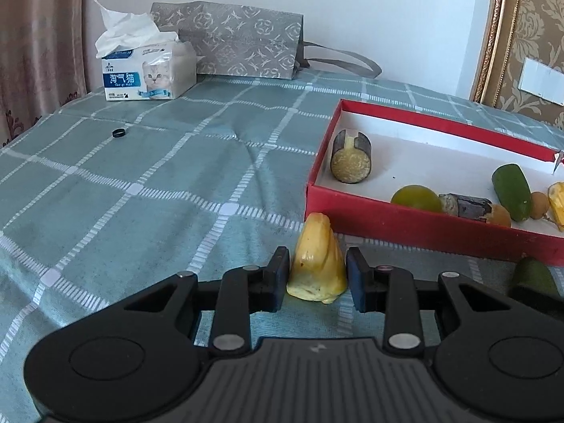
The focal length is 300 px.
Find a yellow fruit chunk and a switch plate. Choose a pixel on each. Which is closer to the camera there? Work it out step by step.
Yellow fruit chunk: pixel (319, 272), depth ≈ 13.3 cm
Switch plate: pixel (541, 81), depth ≈ 59.7 cm
Compare the depths: 13.3 < 59.7
Closer: yellow fruit chunk
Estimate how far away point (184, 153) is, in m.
0.262
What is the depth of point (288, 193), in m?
0.231
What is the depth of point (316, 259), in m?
0.134
